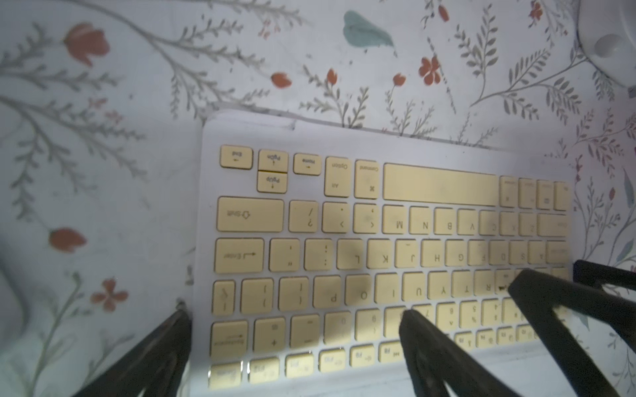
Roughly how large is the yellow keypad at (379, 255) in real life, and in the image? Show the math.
True size ≈ 1.3 cm
Opposite edges: (379, 239), (379, 268)
Size in pixels = 268 - 239 = 29 px
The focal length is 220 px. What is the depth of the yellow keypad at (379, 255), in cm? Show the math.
Distance = focal length * true size / size in pixels = 220 * 1.3 / 29 = 9.9 cm
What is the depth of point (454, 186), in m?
0.12
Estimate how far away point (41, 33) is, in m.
0.08
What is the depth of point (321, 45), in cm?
10.9
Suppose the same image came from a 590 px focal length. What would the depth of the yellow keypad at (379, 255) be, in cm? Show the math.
Distance = focal length * true size / size in pixels = 590 * 1.3 / 29 = 26.4 cm
